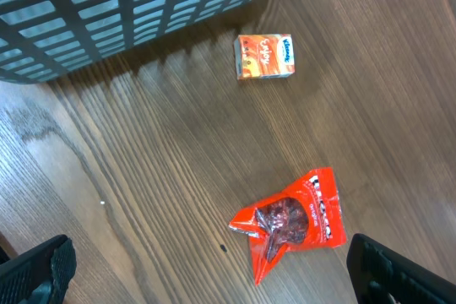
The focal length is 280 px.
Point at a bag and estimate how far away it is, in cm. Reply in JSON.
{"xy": [292, 222], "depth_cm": 34.0}
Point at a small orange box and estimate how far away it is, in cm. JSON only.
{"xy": [264, 51], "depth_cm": 34.6}
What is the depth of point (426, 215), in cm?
44.1
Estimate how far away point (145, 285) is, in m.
0.34
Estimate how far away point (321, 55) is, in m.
0.40
